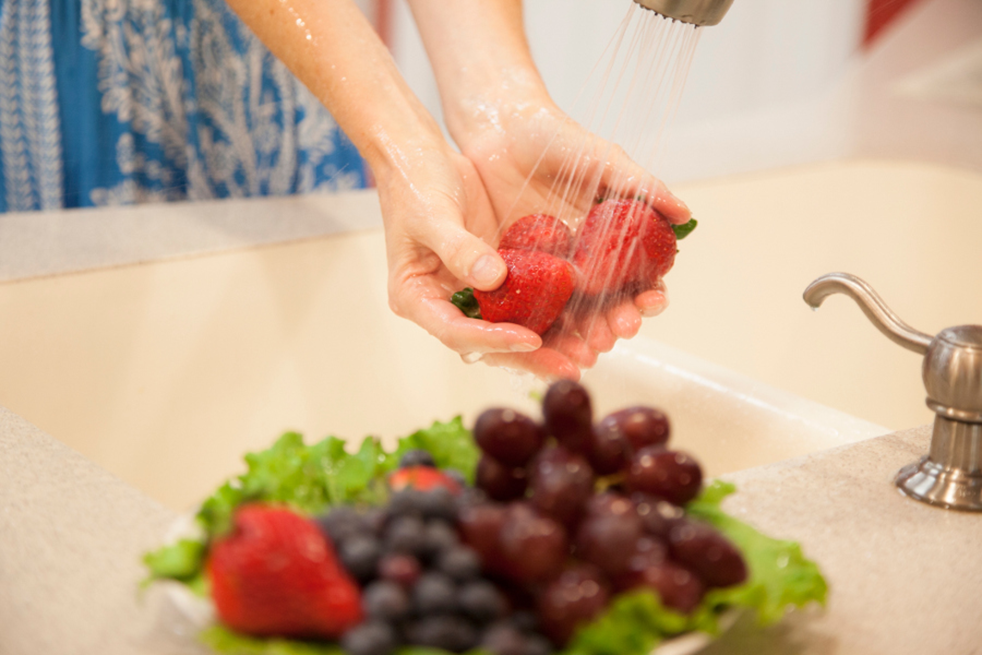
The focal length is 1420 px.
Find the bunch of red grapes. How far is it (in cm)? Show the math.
Location: (589, 511)
Edge pixels: (479, 461), (744, 579)
Span in pixels = √((744 − 479)² + (579 − 461)²) = 290 px
True span ≈ 9.8 cm
Depth = focal length × true span / span in pixels = 1420 × 9.8 / 290 = 48.0 cm
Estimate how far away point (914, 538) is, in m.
0.627
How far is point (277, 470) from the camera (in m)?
0.546
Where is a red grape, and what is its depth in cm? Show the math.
Location: (707, 554)
Edge pixels: (672, 528), (744, 579)
Span in pixels = √((744 − 672)² + (579 − 528)²) = 88 px
True span ≈ 3.0 cm
Depth = focal length × true span / span in pixels = 1420 × 3.0 / 88 = 48.4 cm
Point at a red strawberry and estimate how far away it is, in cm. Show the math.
Location: (281, 577)
Edge pixels: (218, 540), (356, 624)
Span in pixels = √((356 − 218)² + (624 − 540)²) = 162 px
True span ≈ 5.1 cm
Depth = focal length × true span / span in pixels = 1420 × 5.1 / 162 = 44.7 cm
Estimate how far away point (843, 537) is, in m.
0.624
